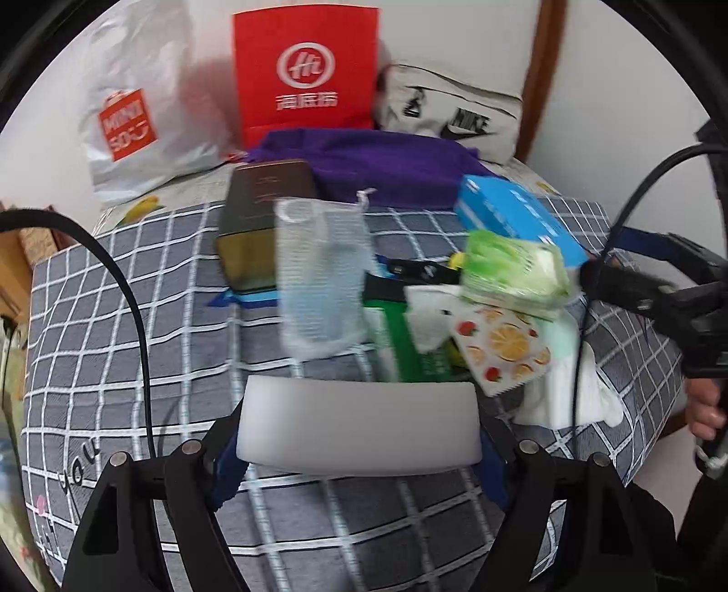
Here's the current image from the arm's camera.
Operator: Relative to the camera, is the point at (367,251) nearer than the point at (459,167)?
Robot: Yes
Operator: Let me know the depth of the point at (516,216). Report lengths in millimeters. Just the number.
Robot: 225
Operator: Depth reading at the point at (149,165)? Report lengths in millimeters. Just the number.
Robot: 277
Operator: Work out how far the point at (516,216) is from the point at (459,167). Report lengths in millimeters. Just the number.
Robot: 217
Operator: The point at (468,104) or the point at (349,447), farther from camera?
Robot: point at (468,104)
